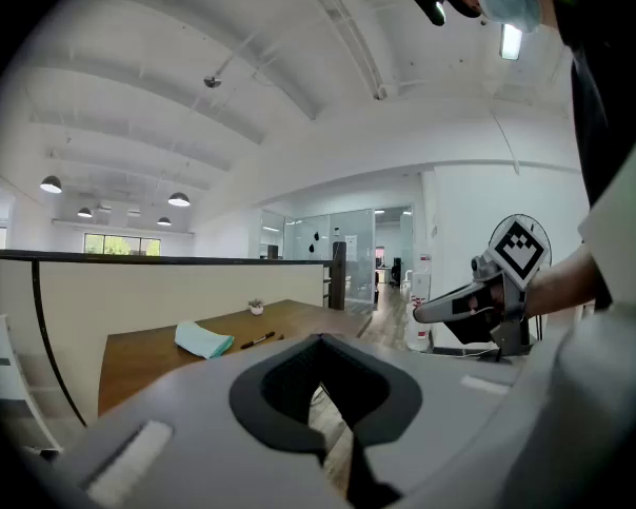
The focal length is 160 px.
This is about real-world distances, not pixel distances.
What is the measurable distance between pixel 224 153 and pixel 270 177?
1771 millimetres

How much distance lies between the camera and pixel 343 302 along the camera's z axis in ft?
6.844

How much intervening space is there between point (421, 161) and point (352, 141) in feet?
3.527

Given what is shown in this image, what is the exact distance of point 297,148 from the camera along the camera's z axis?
2.668m

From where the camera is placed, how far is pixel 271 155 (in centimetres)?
306.0

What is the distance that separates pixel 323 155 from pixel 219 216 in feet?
11.077

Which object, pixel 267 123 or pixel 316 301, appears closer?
pixel 316 301

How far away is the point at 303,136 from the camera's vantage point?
262.9 centimetres

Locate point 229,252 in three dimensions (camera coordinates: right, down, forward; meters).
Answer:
(-2.290, -0.060, 3.786)

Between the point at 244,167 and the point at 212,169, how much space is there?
3.627 ft

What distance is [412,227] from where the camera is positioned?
3282 millimetres

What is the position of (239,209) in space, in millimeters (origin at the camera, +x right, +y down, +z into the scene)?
(-1884, -1094, 3529)

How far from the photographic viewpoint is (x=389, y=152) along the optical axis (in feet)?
5.869

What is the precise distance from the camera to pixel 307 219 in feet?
15.524

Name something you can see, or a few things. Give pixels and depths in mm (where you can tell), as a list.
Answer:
- pen [250, 344]
- pouch [203, 337]: 402 mm

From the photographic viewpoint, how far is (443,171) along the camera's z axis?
4.741ft

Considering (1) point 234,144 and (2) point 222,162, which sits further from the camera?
(2) point 222,162

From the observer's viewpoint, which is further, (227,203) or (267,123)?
(227,203)
